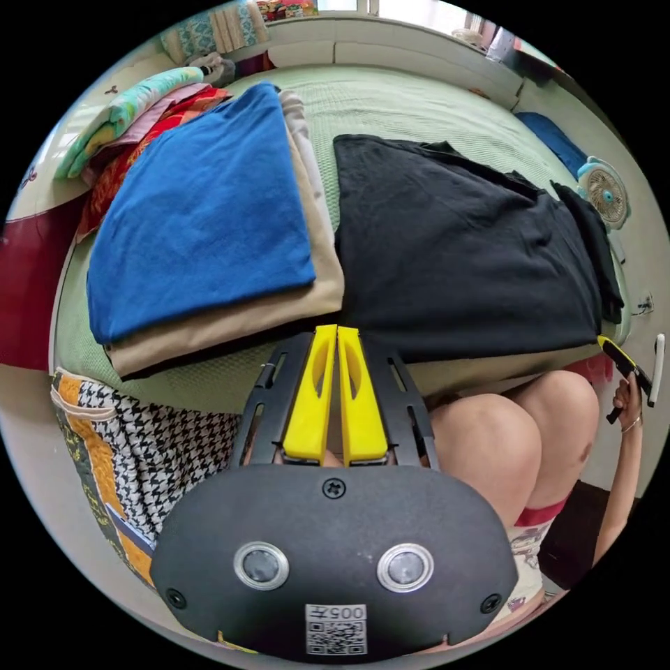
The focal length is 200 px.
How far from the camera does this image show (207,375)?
0.670 feet

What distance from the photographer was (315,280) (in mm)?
174

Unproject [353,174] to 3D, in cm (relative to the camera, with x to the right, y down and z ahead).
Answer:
(2.0, -23.6, 21.9)

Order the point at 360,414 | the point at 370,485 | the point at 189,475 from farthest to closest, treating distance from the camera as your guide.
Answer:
the point at 189,475
the point at 360,414
the point at 370,485

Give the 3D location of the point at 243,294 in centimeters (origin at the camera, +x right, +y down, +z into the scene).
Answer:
(-8.0, -3.9, 15.1)

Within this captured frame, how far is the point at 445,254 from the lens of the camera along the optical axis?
0.214 m

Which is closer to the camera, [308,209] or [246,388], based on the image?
[308,209]

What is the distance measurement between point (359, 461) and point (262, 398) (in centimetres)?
4.6

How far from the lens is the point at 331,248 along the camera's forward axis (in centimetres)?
18.1

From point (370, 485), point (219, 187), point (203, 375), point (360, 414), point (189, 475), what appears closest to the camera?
point (370, 485)

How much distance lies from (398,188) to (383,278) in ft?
0.492

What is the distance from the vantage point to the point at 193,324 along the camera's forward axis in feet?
0.470

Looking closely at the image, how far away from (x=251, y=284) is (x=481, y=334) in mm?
267

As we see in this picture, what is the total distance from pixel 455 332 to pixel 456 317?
0.018 metres

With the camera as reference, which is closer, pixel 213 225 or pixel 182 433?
pixel 213 225

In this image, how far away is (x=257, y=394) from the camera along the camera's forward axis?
0.078 m

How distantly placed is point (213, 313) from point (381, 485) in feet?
0.565

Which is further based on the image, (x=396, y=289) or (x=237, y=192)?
(x=396, y=289)

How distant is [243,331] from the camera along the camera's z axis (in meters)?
0.160

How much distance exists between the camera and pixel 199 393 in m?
0.218

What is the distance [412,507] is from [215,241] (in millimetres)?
212

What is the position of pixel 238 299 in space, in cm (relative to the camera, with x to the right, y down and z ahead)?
(-8.6, -3.4, 15.1)

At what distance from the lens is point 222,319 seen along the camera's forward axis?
0.499ft
